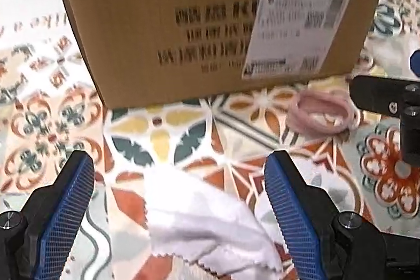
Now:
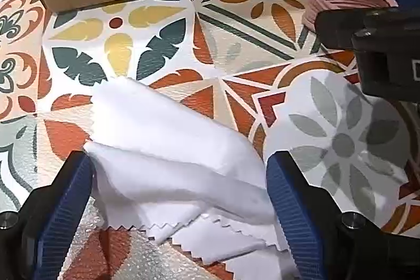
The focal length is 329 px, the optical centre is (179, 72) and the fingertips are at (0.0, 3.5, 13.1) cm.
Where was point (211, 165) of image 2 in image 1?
[223, 218]
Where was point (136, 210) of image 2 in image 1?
[176, 244]
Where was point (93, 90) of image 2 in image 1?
[145, 170]
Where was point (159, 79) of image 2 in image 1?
[189, 163]
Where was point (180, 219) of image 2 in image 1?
[204, 249]
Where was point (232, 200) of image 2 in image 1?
[236, 237]
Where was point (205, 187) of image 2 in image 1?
[219, 230]
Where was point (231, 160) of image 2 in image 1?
[235, 214]
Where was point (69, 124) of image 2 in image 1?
[129, 192]
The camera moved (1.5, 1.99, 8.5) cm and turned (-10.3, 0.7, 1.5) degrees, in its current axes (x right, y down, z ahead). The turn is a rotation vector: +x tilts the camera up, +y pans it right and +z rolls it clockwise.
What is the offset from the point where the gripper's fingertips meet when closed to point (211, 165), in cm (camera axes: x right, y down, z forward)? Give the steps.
Match in image 1: (223, 218)
Lens distortion: too large to triangulate
Estimated depth ≈ 12.2 cm
Right of the camera ≈ 1.3 cm
Down from the camera ≈ 3.6 cm
Offset = (right, down, depth) - fingertips = (1.3, 3.6, 12.2) - (0.0, 3.5, 13.1) = (1.3, 0.1, -0.9) cm
Between the fingers? yes
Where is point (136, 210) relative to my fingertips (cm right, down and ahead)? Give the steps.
Match in image 1: (176, 244)
Lens distortion: too large to triangulate
Estimated depth ≈ 11.5 cm
Right of the camera ≈ -1.6 cm
Down from the camera ≈ 5.2 cm
Offset = (right, down, depth) - fingertips = (-1.6, 5.2, 11.5) - (0.0, 3.5, 13.1) = (-1.6, 1.7, -1.6) cm
Between the fingers? maybe
